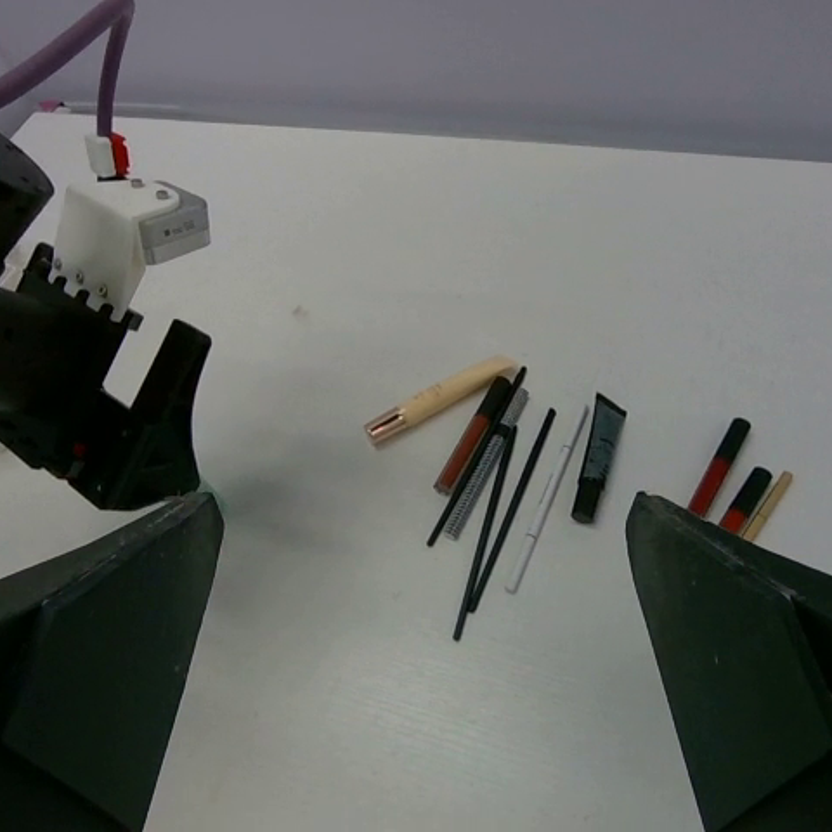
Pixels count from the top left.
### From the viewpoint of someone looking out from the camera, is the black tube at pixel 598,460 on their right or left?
right

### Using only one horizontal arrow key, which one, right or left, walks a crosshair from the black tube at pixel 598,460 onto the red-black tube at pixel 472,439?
left

